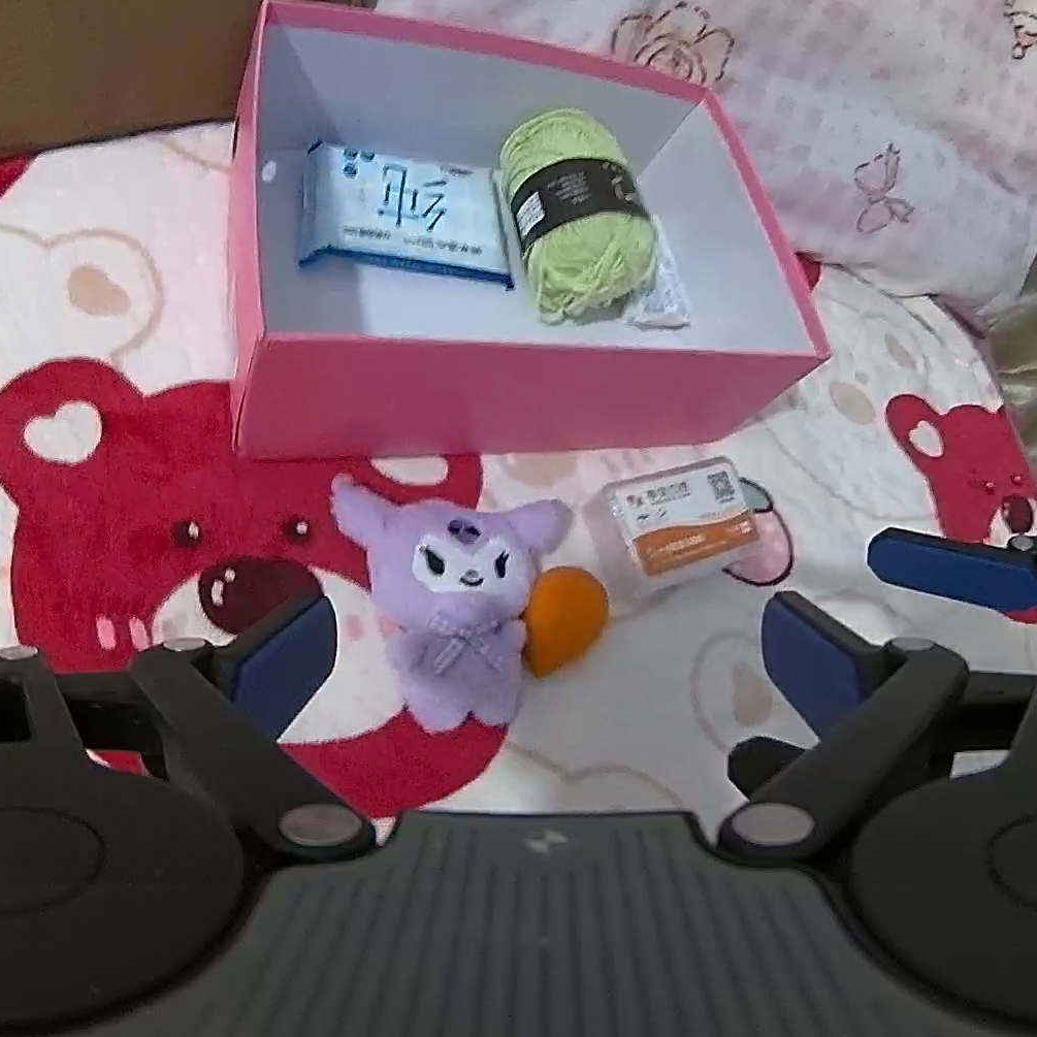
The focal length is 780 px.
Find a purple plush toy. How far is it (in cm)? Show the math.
Location: (457, 602)
Edges: (429, 731), (452, 503)
Size in pixels = √((452 - 429)² + (731 - 503)²) = 229 px
Physical size ≈ 11.2 cm
Distance = focal length · physical size / size in pixels = 780 · 11.2 / 229 = 38.1 cm
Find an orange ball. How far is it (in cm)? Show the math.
Location: (565, 607)
Edges: (565, 566), (565, 667)
Size in pixels = 667 - 566 = 101 px
Physical size ≈ 5.2 cm
Distance = focal length · physical size / size in pixels = 780 · 5.2 / 101 = 40.2 cm
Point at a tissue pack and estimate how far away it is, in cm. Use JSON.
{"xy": [406, 225], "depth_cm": 45.3}
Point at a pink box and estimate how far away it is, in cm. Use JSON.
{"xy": [514, 395], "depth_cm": 37.3}
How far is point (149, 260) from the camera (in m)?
0.394
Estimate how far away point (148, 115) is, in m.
0.411
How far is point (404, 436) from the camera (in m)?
0.388
